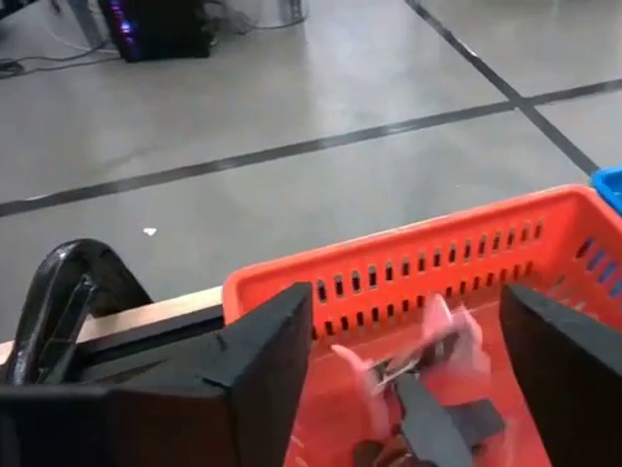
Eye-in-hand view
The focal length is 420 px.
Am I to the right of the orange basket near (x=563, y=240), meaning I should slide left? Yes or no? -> no
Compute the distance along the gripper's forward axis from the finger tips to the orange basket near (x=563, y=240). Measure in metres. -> That'd be 0.078 metres.
